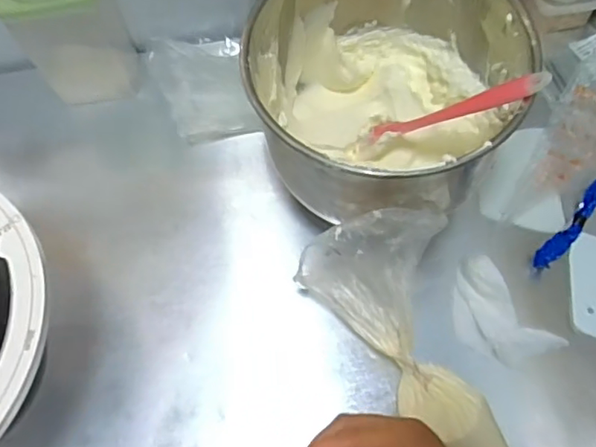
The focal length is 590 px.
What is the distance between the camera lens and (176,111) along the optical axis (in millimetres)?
703

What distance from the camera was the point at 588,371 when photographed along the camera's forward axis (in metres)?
1.30

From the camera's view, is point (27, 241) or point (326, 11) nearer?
point (27, 241)

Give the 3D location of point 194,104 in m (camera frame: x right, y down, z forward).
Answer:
(-0.122, -0.141, 0.694)

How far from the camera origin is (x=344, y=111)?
636mm

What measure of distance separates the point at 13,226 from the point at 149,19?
0.31 meters

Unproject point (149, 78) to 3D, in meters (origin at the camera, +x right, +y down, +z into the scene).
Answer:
(-0.173, -0.170, 0.689)

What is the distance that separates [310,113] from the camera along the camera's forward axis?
0.62 metres

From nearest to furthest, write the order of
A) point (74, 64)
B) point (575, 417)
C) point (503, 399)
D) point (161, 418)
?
point (161, 418) → point (74, 64) → point (575, 417) → point (503, 399)

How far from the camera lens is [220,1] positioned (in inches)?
26.36

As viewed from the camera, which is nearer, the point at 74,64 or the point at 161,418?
the point at 161,418

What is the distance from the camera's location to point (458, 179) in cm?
51.7

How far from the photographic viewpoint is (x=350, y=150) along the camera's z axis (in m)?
0.62

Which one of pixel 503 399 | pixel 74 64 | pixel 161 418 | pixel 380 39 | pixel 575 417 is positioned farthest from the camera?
pixel 503 399

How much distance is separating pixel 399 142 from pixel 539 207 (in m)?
0.17

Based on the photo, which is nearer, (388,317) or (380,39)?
(388,317)

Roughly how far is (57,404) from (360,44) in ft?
1.54

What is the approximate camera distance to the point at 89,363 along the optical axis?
23.16 inches

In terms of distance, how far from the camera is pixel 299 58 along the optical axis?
0.59 m

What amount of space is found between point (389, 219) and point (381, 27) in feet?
0.75

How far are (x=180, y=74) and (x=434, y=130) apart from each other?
0.973ft

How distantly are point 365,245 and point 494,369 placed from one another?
1.16 metres

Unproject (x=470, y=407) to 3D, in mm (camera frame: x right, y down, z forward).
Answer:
(143, 151, 491)
